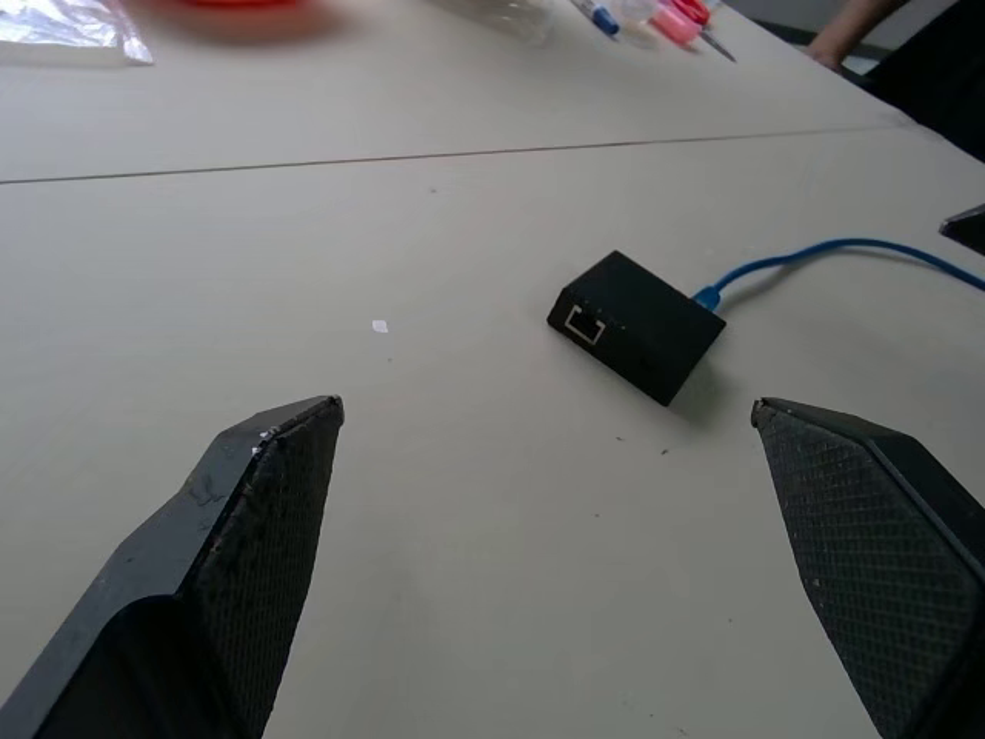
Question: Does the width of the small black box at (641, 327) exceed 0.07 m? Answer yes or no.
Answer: No

